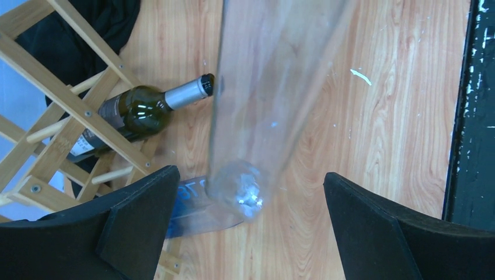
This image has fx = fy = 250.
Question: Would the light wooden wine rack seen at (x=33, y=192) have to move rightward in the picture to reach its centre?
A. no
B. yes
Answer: B

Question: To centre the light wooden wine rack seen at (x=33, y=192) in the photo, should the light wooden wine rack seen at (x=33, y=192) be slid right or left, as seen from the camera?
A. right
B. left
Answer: A

